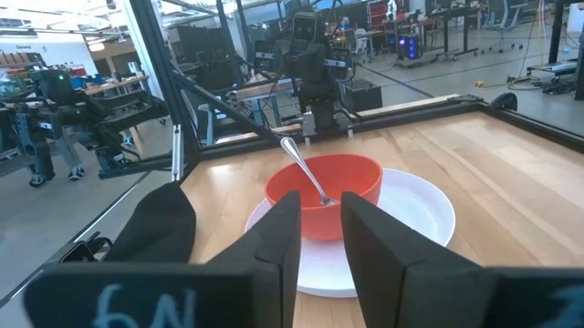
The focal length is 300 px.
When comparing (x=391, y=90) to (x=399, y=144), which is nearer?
(x=399, y=144)

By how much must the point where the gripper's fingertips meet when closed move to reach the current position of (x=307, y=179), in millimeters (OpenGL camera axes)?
(14, -4, -326)

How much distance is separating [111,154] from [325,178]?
64.5cm

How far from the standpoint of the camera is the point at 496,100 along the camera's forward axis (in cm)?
65.3

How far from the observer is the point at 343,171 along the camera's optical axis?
43.0 cm

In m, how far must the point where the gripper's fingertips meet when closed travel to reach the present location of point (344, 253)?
0.26

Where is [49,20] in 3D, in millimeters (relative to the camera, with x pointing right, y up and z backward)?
(-3376, 2009, -4155)

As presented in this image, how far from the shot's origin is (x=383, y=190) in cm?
45.2

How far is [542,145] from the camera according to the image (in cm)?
49.1

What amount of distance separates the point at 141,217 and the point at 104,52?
17.190ft

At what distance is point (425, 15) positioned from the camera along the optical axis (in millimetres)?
4733

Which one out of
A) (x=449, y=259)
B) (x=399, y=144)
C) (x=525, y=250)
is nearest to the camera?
(x=449, y=259)

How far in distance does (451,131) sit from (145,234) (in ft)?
1.99

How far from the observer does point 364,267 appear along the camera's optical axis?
3.24 inches

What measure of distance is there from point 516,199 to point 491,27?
563.8cm

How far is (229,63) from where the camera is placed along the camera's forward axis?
8.113 feet

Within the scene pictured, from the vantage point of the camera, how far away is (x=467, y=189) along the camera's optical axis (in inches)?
16.59

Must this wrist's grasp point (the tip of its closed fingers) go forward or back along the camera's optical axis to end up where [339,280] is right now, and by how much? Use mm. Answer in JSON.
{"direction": "forward", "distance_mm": 206}

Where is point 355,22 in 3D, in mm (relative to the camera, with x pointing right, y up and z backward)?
(1056, 2301, -4835)

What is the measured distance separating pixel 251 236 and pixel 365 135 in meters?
0.67

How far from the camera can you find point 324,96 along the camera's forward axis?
708 mm

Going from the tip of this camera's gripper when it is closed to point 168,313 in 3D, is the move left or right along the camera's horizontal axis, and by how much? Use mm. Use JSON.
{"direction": "left", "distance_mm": 25}

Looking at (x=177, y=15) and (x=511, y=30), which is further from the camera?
(x=511, y=30)

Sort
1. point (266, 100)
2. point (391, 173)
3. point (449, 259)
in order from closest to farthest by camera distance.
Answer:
point (449, 259), point (391, 173), point (266, 100)

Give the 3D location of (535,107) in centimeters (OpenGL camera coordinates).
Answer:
(230.1, 53.2, -278.0)

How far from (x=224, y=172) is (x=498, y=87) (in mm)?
3857

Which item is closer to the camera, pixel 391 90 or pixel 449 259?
pixel 449 259
